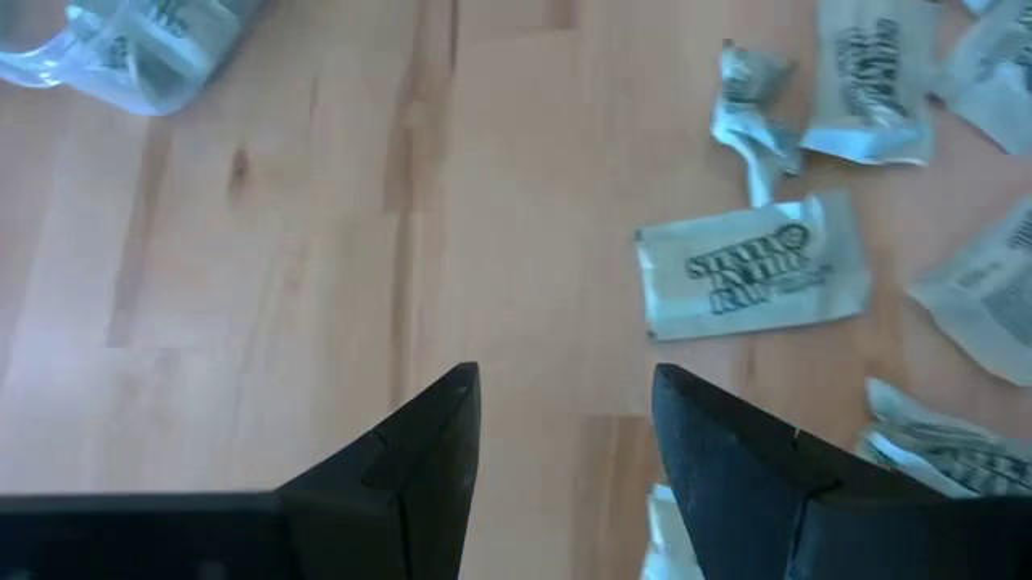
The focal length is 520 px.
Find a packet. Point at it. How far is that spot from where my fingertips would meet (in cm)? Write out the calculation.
Where the fingertips would meet: at (568, 386), depth ≈ 11.0 cm
Packet: at (750, 271), depth ≈ 14.4 cm
Ahead = object depth − fingertip depth = 14.4 − 11.0 = 3.4 cm
Right of the fingertips ≈ 5.4 cm
Down from the fingertips ≈ -2.6 cm
Distance = √(ahead² + right² + down²) = √(3.4² + 5.4² + (-2.6)²) = 6.9 cm
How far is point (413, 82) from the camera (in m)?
0.186
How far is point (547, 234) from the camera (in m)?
0.163
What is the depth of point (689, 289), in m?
0.148
